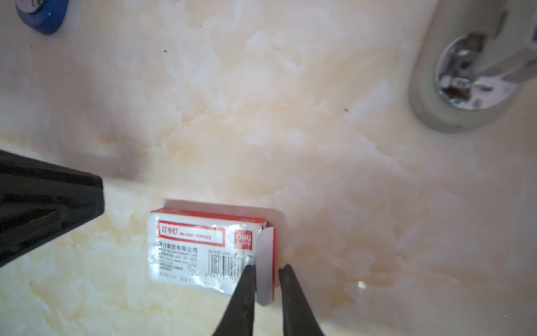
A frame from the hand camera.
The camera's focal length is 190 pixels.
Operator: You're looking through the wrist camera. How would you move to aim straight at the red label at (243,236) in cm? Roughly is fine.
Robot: left by 1 centimetre, then up by 2 centimetres
